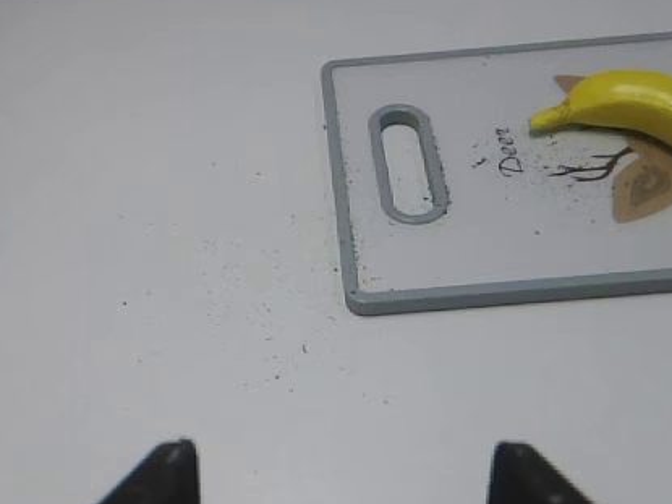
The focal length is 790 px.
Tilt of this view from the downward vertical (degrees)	42
